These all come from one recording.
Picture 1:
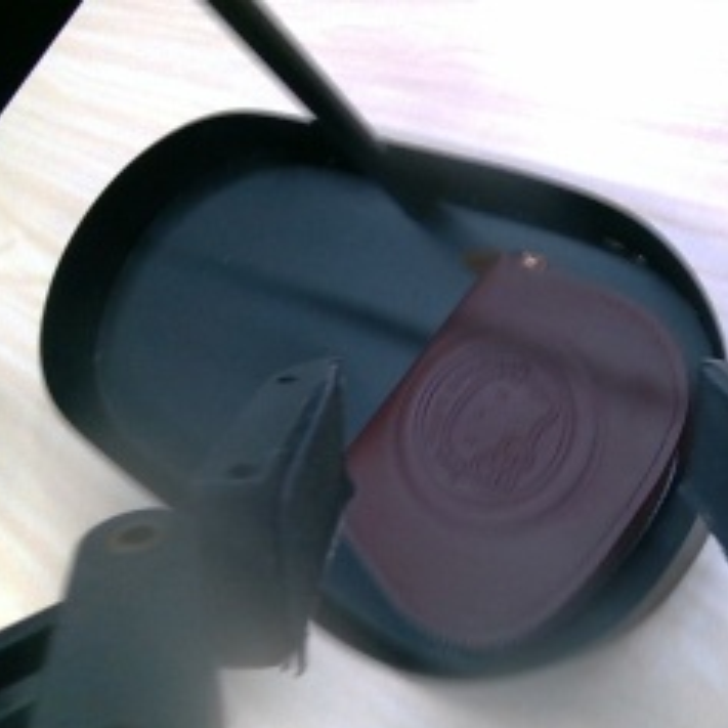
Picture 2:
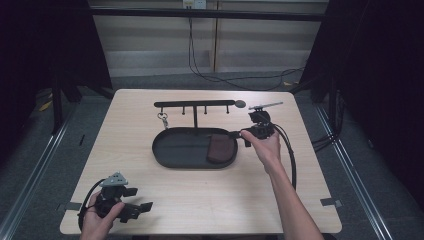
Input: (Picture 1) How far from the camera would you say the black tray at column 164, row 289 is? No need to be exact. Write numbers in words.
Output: Thirty-one centimetres
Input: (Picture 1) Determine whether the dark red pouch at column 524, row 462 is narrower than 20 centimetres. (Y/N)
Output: Y
